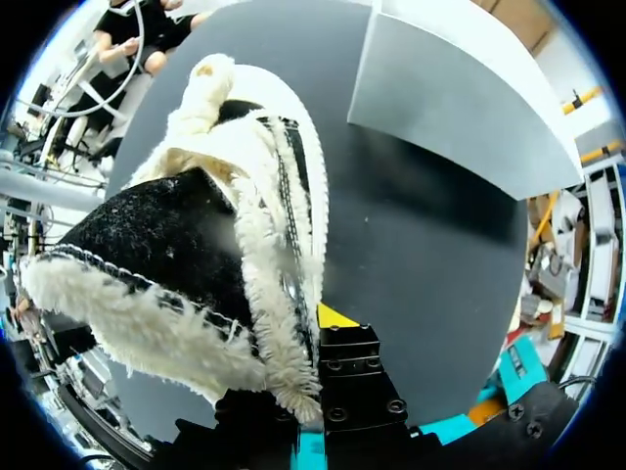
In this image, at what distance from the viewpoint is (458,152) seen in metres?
0.18

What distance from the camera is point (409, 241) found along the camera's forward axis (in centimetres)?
19.8

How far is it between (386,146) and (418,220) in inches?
3.45

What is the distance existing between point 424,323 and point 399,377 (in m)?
0.07

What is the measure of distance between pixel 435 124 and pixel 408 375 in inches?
11.20

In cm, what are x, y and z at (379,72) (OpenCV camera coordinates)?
(7.8, -18.8, 18.3)

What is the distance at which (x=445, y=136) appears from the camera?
168mm

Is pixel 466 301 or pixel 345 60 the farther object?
pixel 345 60

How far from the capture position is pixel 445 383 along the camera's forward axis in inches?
7.14

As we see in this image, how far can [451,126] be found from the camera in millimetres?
163

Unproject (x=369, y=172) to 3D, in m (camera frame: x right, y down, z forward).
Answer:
(0.058, -0.061, 0.203)

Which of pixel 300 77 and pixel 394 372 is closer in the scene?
pixel 394 372

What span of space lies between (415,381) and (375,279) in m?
0.15

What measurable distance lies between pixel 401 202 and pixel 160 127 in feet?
1.09

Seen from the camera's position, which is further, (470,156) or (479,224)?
(479,224)

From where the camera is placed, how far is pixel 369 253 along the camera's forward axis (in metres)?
0.20

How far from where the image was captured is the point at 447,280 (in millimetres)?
194

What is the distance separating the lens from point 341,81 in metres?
0.21

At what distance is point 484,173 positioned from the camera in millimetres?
190

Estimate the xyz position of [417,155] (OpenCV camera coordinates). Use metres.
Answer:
(0.118, -0.088, 0.204)

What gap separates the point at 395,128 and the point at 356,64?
126 mm
